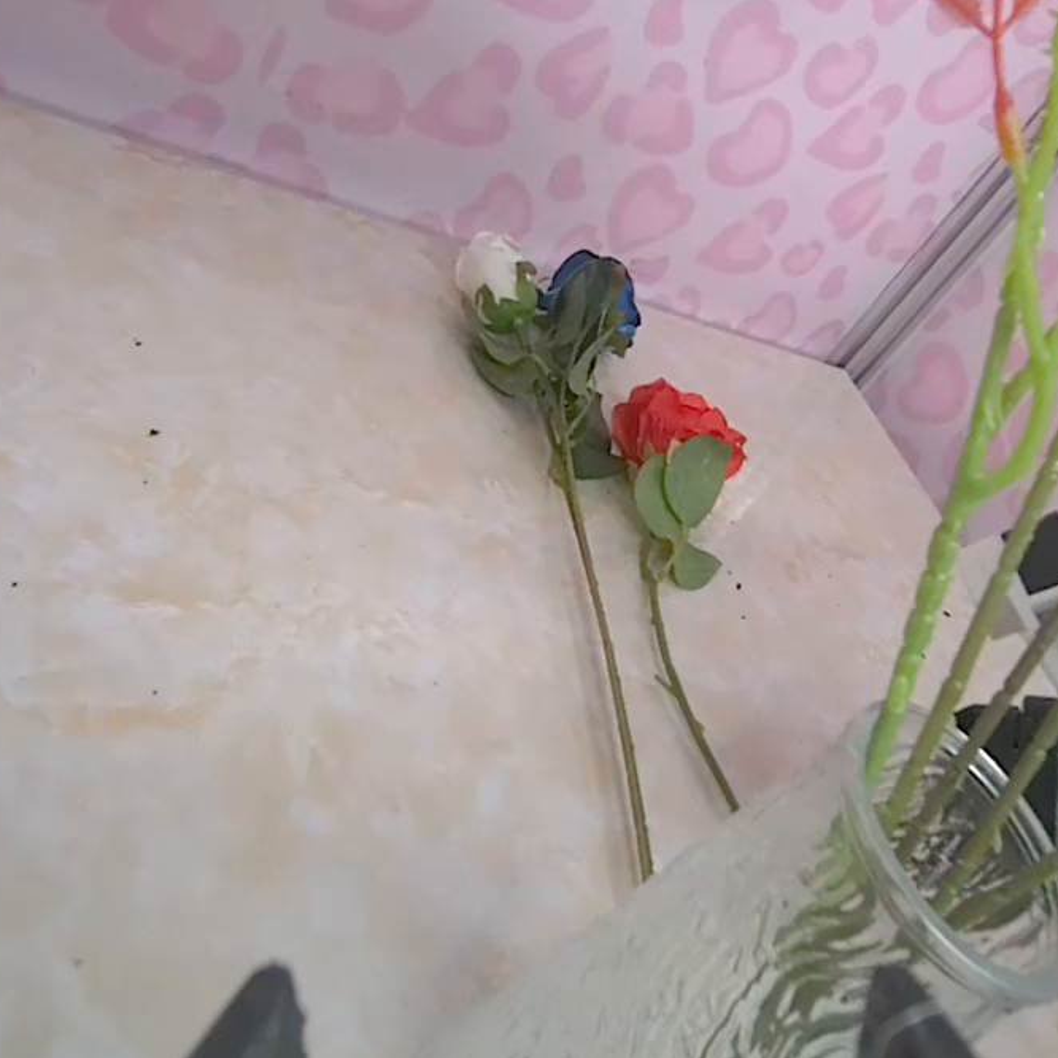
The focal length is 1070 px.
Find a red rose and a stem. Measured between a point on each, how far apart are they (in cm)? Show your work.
Red rose: pixel (660, 413), depth ≈ 63.4 cm
Stem: pixel (648, 547), depth ≈ 60.5 cm
Offset across the image ≈ 7.1 cm
Depth offset = 63.4 - 60.5 = 2.9 cm
Total distance = √(offset across the image² + depth offset²) = √(7.1² + 2.9²) = 7.7 cm
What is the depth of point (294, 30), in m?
0.63
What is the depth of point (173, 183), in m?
0.59
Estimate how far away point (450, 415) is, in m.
0.59
